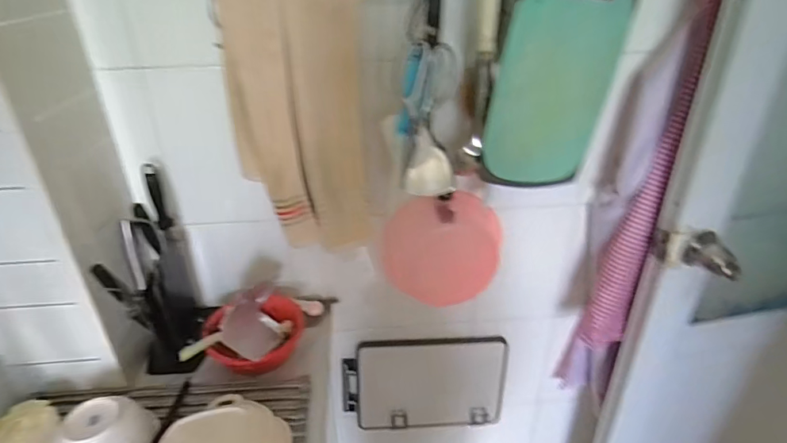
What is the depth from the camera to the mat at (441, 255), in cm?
97.7
